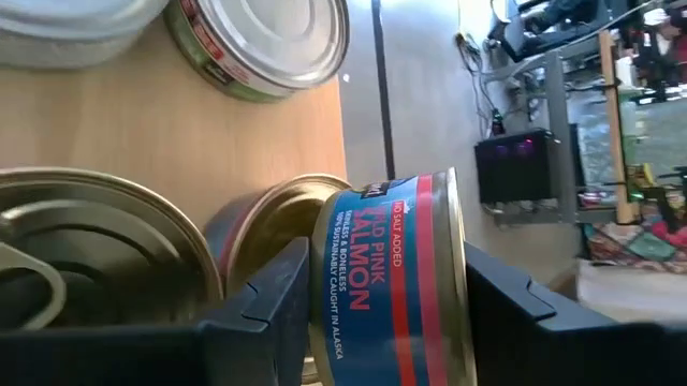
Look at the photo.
Estimate the distance between the camera and the spot at pixel (105, 107).
1. 3 cm 2. 6 cm 3. 13 cm 4. 1 cm

3. 13 cm

Depth of the spot at pixel (139, 71) from the viewer?
1. 24 cm 2. 5 cm 3. 8 cm 4. 14 cm

4. 14 cm

i need the depth for the spot at pixel (587, 115)
1. 157 cm 2. 262 cm 3. 437 cm 4. 728 cm

2. 262 cm

is the spot at pixel (525, 50) closer than 230 cm to the camera
1. No 2. Yes

1. No

For this image, is the spot at pixel (334, 17) less than 7 cm away from the camera?
1. Yes 2. No

2. No

